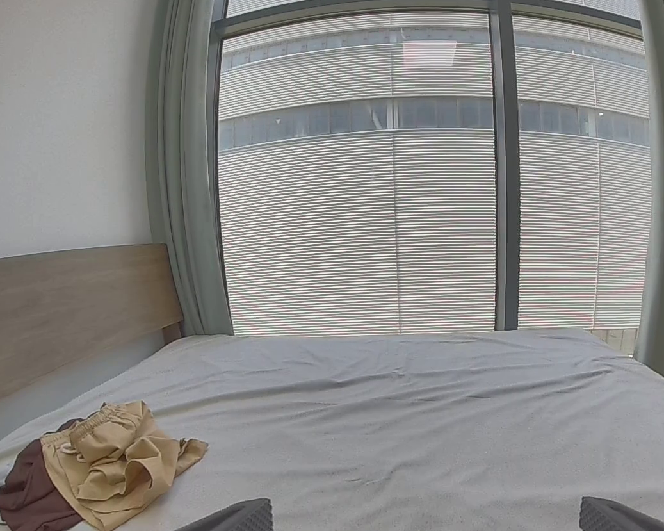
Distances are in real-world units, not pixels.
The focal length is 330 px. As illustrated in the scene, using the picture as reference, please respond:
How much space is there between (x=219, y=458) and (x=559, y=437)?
699 mm

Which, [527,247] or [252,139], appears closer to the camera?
[527,247]

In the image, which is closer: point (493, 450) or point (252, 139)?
point (493, 450)

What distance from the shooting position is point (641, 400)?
0.544 meters

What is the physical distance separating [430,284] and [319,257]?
0.554 meters

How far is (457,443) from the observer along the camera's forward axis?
0.548 metres

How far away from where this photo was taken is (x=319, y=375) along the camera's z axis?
3.300 ft

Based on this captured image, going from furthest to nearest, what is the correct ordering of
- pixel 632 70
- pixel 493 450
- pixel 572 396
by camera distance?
pixel 632 70
pixel 572 396
pixel 493 450

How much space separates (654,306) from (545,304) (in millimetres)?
542

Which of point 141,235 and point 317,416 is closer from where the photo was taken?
point 317,416

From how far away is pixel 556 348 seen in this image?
1.007 meters

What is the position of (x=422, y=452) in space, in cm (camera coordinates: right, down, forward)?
(15.8, 34.7, 53.9)

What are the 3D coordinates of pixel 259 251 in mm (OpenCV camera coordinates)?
(-369, -74, 1730)

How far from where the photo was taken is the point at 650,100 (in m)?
1.060

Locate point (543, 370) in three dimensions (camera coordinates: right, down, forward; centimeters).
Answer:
(63.3, 30.4, 82.8)

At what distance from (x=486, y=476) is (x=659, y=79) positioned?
1.873m

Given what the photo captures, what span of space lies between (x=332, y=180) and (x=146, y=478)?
4.619ft

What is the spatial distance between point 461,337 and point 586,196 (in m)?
0.916

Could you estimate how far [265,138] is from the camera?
5.629 ft

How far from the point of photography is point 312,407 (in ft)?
2.593

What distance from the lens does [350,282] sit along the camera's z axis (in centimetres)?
163.7

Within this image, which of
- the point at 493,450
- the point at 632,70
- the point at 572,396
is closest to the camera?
the point at 493,450

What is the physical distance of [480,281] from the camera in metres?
1.498
